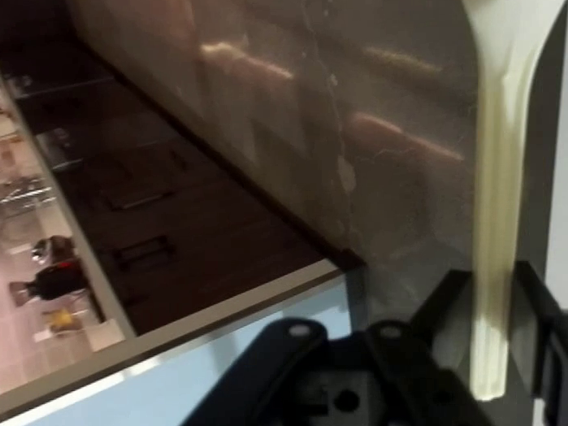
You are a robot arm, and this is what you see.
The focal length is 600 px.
[INFO] closer one (the surface at (312, 281), the surface at (73, 89)): surface at (312, 281)
[INFO] sensor-to-surface at (398, 58) distance (meters): 1.7
[INFO] viewer distance to the surface at (45, 223) (meters): 4.2
[INFO] lens-to-surface at (63, 97) distance (meters): 5.0
